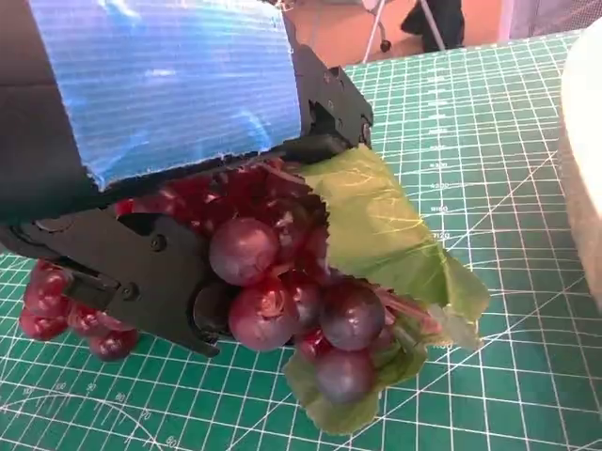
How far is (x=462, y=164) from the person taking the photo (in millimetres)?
182

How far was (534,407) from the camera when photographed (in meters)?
0.10

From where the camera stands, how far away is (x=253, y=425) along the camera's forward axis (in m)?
0.12

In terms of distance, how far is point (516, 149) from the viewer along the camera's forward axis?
18.0 cm

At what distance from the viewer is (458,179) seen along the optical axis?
175mm

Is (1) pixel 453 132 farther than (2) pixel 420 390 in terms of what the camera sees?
Yes

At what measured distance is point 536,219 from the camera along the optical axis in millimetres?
148

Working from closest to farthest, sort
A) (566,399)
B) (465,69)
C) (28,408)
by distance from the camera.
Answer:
(566,399) → (28,408) → (465,69)

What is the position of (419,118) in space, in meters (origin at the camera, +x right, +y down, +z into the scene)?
(0.071, -0.065, 0.220)

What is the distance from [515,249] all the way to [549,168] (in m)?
0.05

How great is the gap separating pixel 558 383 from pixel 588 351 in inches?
0.58

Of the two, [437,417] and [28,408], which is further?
[28,408]

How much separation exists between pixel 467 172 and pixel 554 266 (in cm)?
6.2

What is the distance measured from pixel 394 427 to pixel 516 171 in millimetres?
127

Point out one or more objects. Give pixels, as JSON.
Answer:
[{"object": "grapes", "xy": [282, 292]}, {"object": "green leaf", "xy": [376, 225]}]

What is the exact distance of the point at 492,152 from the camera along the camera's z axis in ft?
0.60

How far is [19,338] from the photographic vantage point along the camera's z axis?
181mm

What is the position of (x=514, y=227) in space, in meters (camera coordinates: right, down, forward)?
(0.087, 0.000, 0.148)
